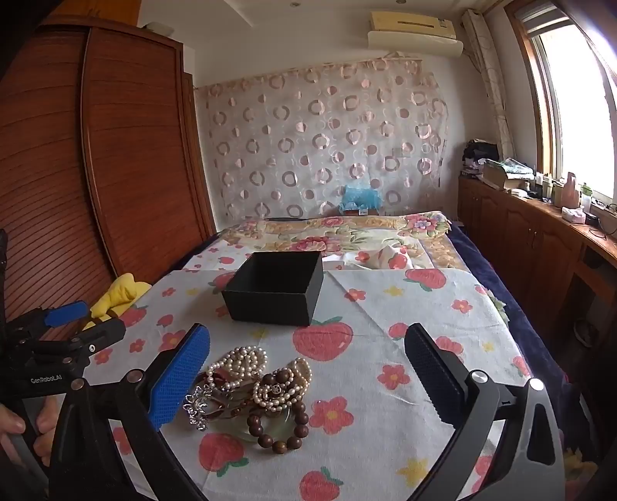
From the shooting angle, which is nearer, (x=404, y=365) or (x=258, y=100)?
(x=404, y=365)

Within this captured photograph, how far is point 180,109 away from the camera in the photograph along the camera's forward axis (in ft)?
3.485

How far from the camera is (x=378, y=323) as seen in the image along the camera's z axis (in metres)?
0.309

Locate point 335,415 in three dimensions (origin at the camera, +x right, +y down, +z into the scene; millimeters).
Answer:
(28, 155, 198)

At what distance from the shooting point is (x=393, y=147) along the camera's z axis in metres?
1.844

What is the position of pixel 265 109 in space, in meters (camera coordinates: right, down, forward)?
(-0.386, -1.384, 1.851)

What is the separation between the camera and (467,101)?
1.459m

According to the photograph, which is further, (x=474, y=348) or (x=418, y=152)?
(x=418, y=152)

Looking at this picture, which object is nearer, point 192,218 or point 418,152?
point 192,218

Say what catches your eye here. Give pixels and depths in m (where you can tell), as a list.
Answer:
- cluttered wooden counter (540, 227)
- brown wooden bead bracelet (287, 428)
- yellow plush toy (120, 295): 0.549 m

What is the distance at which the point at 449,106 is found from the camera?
5.048ft

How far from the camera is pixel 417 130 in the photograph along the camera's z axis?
169.9cm

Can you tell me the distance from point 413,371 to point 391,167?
6.751ft

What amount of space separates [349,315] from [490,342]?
0.694 ft

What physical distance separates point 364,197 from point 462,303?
6.127ft

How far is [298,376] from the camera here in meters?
0.241

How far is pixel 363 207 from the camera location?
6.388 ft

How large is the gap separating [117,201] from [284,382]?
40.13 inches
